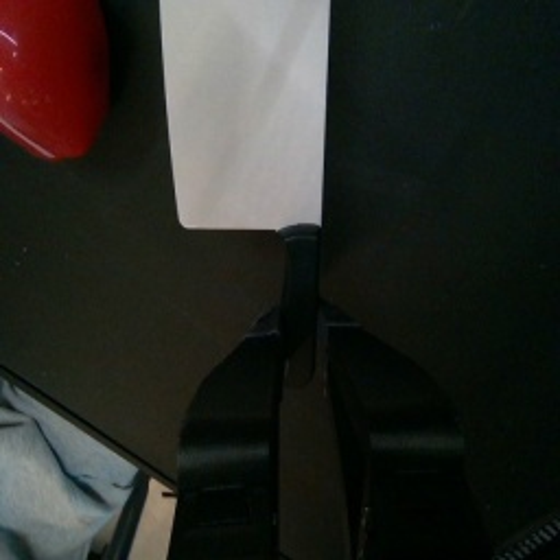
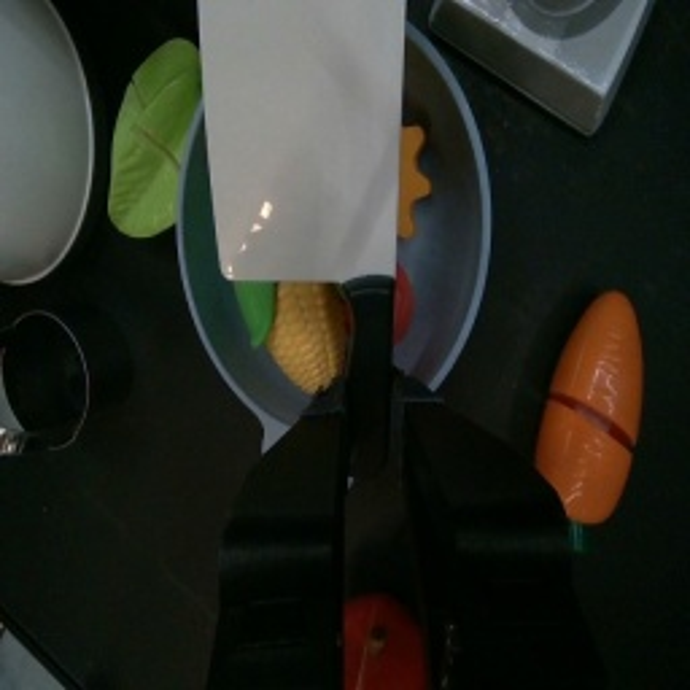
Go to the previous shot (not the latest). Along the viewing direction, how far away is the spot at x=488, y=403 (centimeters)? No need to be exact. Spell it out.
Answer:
Twenty centimetres.
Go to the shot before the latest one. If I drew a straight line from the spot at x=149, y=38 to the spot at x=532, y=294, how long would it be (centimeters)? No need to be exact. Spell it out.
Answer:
Twenty centimetres.
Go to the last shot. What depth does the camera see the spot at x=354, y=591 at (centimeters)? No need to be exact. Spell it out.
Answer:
Twenty-four centimetres.
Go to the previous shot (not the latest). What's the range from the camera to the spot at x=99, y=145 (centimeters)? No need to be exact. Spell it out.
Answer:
Seventeen centimetres.
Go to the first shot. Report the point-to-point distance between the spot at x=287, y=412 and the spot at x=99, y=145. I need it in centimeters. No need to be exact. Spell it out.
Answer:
Fifteen centimetres.
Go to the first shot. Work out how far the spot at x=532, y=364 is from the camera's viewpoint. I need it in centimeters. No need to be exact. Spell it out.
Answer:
Eighteen centimetres.
